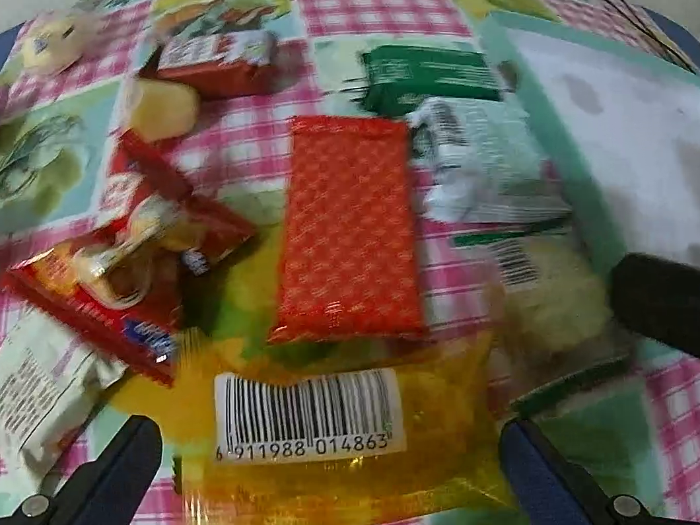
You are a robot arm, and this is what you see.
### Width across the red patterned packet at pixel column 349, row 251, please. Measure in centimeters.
Roughly 5.2 cm.

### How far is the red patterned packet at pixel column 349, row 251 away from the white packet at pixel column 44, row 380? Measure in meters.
About 0.128 m apart.

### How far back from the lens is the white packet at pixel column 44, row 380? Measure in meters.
Its depth is about 0.124 m.

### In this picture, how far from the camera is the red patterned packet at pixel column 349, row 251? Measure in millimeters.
About 154 mm from the camera.

